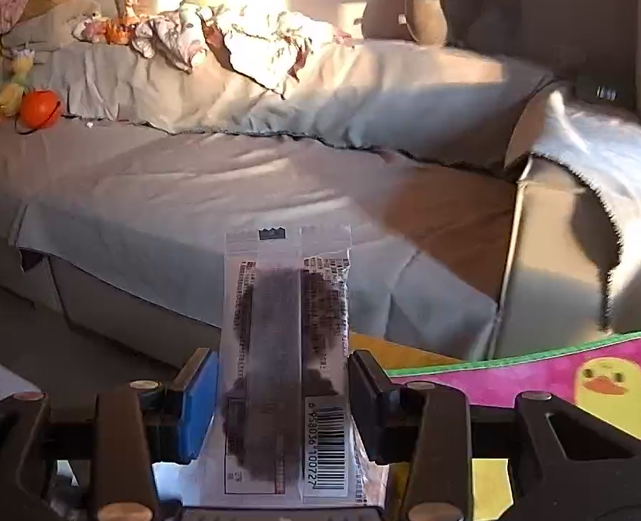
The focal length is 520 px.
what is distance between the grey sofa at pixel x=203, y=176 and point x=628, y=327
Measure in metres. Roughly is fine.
approximately 0.9m

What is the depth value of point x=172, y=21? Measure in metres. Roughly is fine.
approximately 1.5m

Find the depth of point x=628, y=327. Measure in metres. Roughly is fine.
approximately 0.7m

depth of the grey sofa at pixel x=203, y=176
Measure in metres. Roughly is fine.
approximately 1.2m

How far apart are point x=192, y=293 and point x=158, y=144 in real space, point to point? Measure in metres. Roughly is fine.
approximately 0.6m

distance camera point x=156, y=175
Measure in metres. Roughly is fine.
approximately 1.2m

